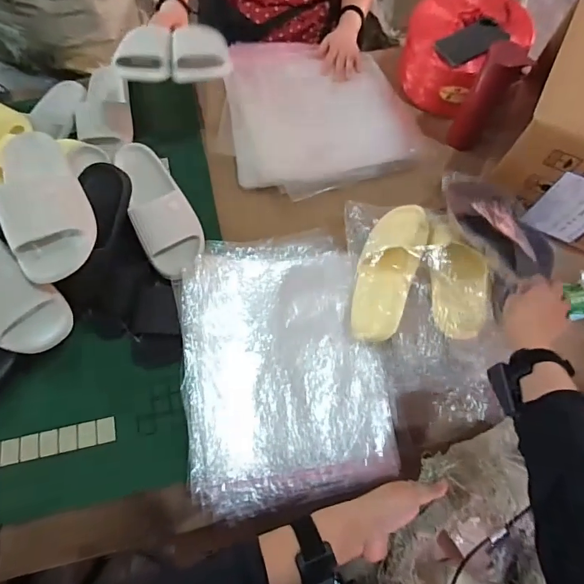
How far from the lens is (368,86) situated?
924mm

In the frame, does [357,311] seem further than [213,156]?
No

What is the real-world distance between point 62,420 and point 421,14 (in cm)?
104.1

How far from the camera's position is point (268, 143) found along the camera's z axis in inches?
32.47

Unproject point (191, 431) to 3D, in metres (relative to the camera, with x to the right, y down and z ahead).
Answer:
(-0.157, 0.217, 0.653)

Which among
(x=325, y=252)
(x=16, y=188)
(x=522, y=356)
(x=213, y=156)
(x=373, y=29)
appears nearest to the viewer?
(x=522, y=356)

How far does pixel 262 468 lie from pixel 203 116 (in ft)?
2.346

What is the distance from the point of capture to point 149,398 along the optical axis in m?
0.698

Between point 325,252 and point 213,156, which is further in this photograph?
point 213,156

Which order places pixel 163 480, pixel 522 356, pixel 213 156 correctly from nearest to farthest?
1. pixel 522 356
2. pixel 163 480
3. pixel 213 156

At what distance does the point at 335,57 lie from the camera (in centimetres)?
94.9

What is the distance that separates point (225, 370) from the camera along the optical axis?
68.8 centimetres

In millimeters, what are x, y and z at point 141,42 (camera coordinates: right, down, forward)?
(-267, -443, 744)

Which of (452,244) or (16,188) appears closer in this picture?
(16,188)

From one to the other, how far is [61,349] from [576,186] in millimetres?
898

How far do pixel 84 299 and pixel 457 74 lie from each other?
84.0cm

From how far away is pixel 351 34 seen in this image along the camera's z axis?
38.94 inches

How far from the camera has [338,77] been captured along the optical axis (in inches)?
36.73

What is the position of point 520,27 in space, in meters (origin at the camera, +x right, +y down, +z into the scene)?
(0.479, -0.555, 0.877)

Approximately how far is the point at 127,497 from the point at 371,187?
0.710 metres

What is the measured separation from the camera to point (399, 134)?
0.876 metres

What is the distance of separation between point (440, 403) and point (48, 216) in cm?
67.9

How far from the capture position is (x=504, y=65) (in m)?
0.734
